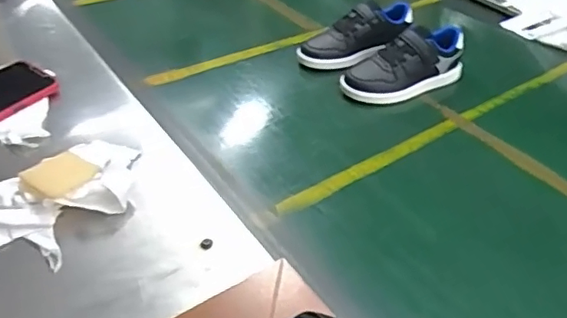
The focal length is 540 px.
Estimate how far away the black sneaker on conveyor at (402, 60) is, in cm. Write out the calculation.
Opposite edges: (340, 89), (464, 43)
True span ≈ 21.7 cm
Span in the image = √((464 - 340)² + (89 - 43)²) = 132 px
Depth = focal length · true span / span in the image = 540 · 21.7 / 132 = 88.8 cm
